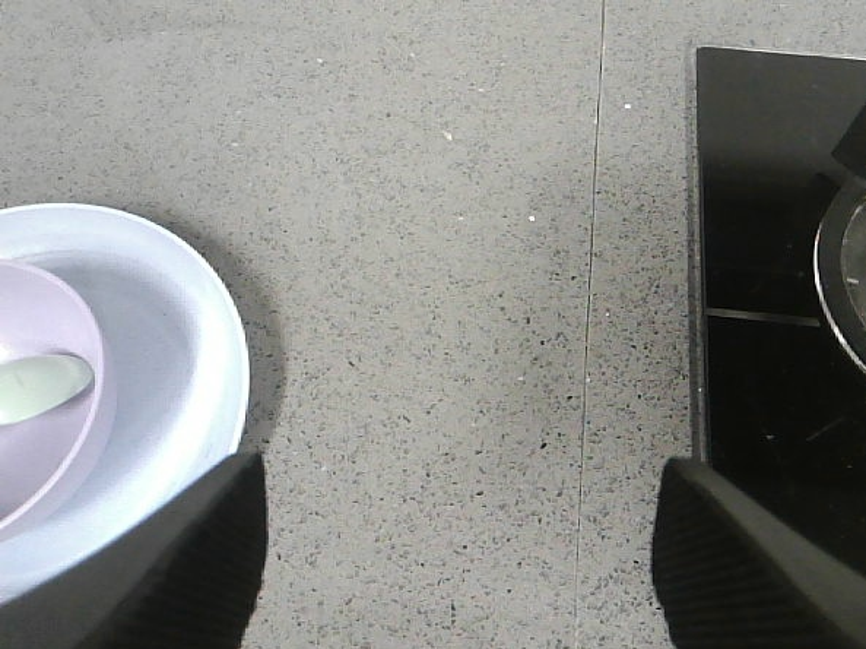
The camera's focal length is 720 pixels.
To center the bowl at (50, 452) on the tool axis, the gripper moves 20 cm to the left and 11 cm down.
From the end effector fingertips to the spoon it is 30 cm.
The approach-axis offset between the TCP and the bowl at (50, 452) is 20 cm.
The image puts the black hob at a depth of 35 cm.
